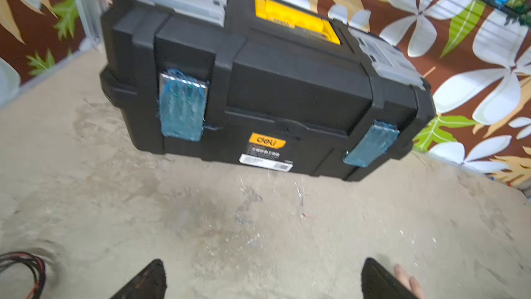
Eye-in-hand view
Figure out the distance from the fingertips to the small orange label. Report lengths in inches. 7.9 inches
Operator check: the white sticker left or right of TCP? left
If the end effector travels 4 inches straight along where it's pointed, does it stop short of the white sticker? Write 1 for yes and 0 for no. 1
